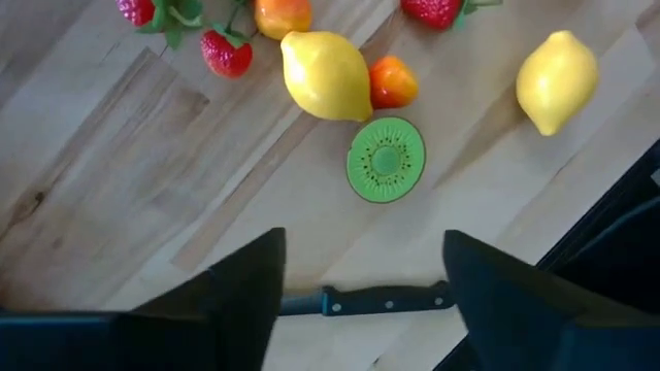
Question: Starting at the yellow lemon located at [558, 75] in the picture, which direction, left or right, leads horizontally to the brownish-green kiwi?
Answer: Left

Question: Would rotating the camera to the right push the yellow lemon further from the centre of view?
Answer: No

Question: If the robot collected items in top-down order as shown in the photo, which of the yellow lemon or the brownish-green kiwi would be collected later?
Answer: The brownish-green kiwi

